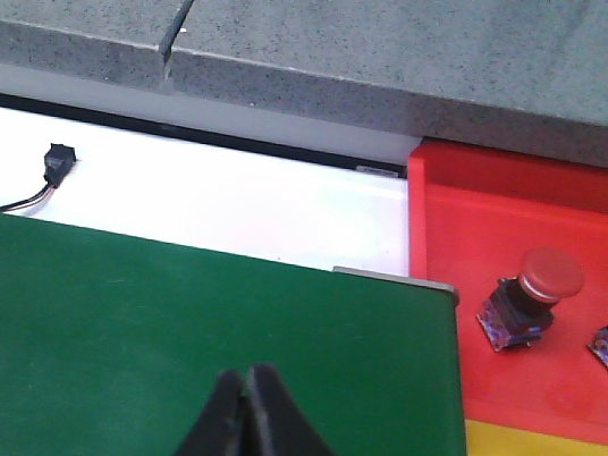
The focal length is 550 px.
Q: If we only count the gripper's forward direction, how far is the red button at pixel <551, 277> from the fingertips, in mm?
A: 212 millimetres along the approach axis.
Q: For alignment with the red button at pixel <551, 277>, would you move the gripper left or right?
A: Right, that's it.
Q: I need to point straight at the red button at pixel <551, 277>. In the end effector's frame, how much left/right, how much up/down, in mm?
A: You'd move 186 millimetres right and 58 millimetres down.
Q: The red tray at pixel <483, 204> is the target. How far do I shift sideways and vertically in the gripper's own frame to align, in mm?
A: Go 205 millimetres right and 52 millimetres down.
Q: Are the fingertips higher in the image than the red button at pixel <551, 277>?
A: No.
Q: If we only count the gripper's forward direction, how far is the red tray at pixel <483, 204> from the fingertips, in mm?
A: 360 millimetres or so.
